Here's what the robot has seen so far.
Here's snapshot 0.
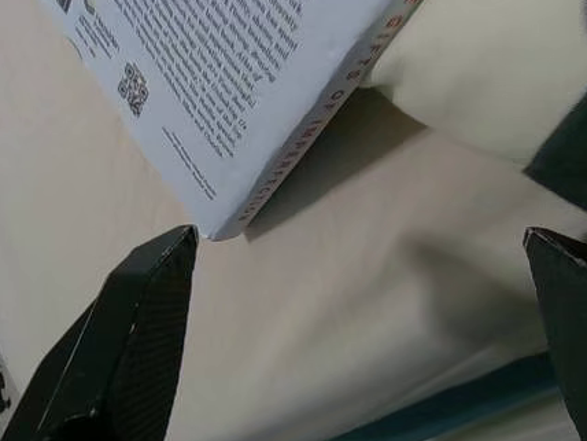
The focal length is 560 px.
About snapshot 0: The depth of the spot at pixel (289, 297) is 0.18 m.
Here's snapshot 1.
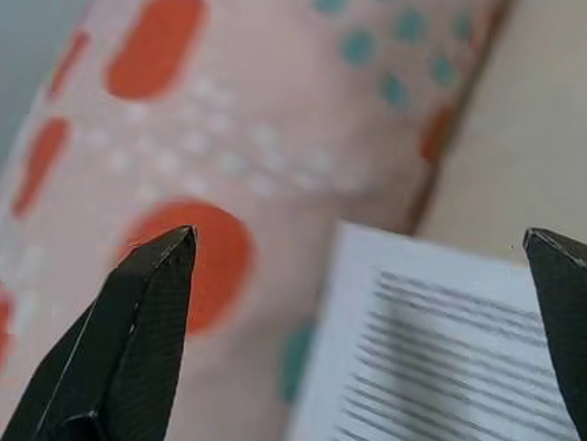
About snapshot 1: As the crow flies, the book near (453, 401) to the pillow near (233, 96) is 0.13 m.
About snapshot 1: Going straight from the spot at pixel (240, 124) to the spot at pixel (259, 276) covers 0.06 m.
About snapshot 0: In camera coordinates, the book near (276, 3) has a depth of 0.14 m.
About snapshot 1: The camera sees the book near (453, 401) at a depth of 0.17 m.
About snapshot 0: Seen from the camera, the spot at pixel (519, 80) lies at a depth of 0.11 m.
